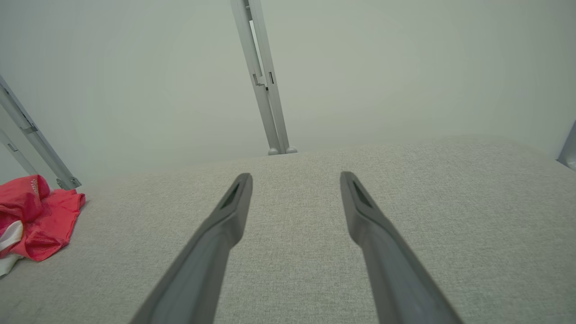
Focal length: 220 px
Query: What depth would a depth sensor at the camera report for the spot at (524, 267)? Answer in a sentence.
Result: The estimated depth of the spot at (524, 267) from the camera is 7.6 in.
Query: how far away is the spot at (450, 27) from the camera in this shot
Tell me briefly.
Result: The scene depth at the spot at (450, 27) is 21.6 in.
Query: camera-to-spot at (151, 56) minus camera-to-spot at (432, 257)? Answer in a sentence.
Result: How much farther the spot at (151, 56) is than the spot at (432, 257) from the camera: 18.7 in.
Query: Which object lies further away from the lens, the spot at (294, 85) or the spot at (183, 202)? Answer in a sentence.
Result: When the spot at (294, 85) and the spot at (183, 202) are compared by camera distance, the farther is the spot at (294, 85).
